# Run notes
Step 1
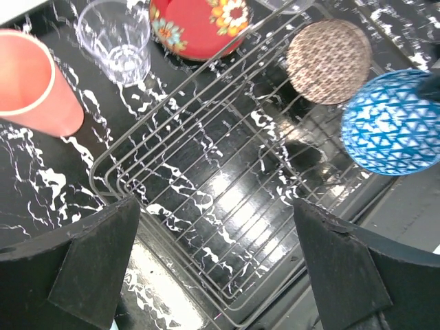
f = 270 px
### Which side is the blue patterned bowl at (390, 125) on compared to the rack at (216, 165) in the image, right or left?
Right.

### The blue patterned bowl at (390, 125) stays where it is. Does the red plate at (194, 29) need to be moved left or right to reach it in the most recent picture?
Right.

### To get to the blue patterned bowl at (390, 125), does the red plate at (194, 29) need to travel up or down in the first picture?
Down.

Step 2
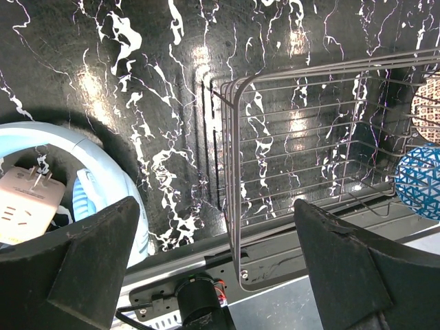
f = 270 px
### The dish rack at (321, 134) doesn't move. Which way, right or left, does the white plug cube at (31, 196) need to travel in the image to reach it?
Right.

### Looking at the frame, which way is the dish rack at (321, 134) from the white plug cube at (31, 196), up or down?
Up.

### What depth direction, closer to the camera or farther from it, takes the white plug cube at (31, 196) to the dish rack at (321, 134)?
Farther.

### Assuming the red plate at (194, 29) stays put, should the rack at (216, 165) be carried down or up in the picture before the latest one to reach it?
Up.

